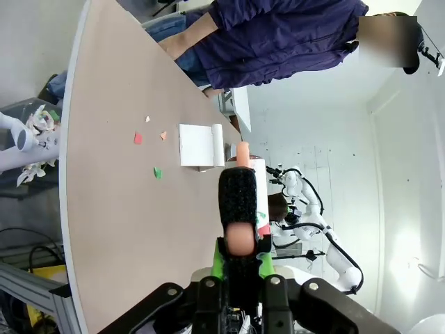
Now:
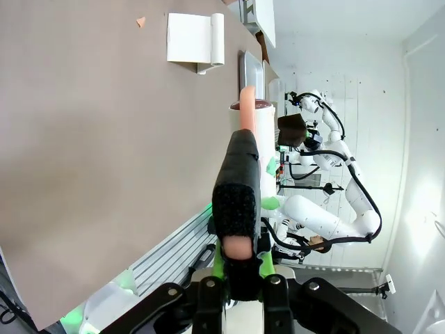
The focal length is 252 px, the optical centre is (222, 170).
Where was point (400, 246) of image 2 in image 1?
[388, 296]
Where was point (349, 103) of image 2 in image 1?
[321, 172]
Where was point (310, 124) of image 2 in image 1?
[289, 202]
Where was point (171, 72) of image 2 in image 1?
[182, 174]
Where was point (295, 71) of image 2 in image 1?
[268, 147]
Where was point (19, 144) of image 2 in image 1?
[95, 239]
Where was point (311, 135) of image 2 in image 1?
[292, 210]
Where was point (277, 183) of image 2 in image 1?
hidden
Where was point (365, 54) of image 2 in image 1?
[332, 123]
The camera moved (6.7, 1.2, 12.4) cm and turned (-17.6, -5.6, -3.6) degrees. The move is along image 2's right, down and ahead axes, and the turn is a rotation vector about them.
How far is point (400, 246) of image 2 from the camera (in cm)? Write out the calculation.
Match in image 1: (388, 296)
Lens distortion: too large to triangulate
Estimated depth ≈ 293.4 cm
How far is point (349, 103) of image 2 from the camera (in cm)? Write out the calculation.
Match in image 1: (321, 172)
Lens distortion: too large to triangulate
Estimated depth ≈ 321.9 cm
